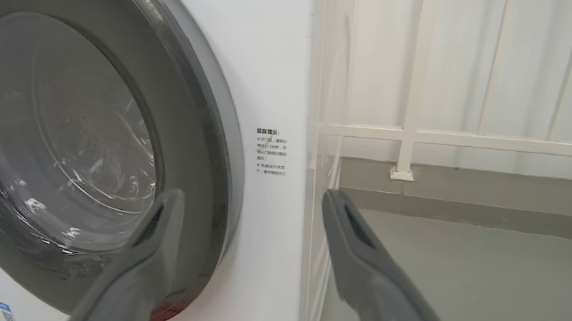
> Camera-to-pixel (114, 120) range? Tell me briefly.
Estimated at 419 millimetres.
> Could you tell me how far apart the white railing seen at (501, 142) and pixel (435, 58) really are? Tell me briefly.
Approximately 345 millimetres.
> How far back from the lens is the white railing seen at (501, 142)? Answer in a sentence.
The white railing seen at (501, 142) sits about 1206 millimetres away.
